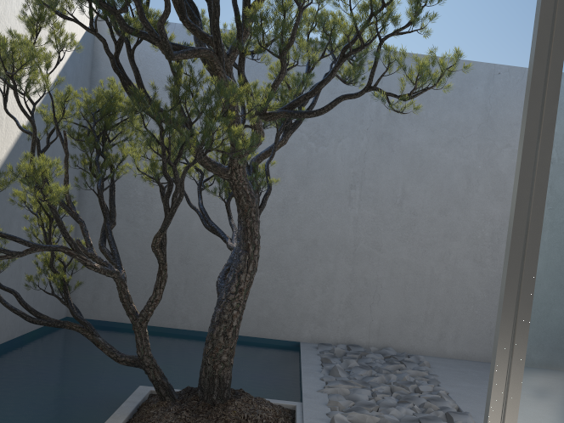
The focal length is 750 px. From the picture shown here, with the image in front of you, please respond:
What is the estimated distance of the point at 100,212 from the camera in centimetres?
695

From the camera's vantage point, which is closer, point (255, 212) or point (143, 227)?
point (255, 212)

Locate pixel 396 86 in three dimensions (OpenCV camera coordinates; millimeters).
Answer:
(1048, -1144, 6914)

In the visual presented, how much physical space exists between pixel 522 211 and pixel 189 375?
4464 millimetres

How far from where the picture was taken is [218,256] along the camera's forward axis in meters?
6.92

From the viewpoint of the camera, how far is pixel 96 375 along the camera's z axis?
495 cm

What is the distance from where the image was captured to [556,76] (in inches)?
40.8

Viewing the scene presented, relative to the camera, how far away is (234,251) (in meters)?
4.16

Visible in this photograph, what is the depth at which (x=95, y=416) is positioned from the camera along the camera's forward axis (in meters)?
3.99

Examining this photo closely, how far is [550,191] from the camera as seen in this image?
1.05 metres

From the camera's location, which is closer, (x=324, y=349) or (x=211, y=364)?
(x=211, y=364)

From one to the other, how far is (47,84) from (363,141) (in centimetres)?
374

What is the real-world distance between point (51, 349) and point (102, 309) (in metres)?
1.31

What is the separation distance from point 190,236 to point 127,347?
1320 millimetres

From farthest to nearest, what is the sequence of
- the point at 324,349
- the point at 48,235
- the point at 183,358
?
1. the point at 324,349
2. the point at 183,358
3. the point at 48,235

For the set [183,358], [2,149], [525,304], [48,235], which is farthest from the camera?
[183,358]

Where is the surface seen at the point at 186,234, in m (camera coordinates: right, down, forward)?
(-0.87, 0.22, 6.93)

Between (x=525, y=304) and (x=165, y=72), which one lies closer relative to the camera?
(x=525, y=304)

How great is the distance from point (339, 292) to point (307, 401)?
2359 millimetres

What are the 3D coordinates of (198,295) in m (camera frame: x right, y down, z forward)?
(-0.77, 0.77, 6.92)

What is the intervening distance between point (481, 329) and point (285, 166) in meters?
2.37

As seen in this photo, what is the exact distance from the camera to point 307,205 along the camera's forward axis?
6.91 metres

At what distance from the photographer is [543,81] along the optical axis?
1.04 m
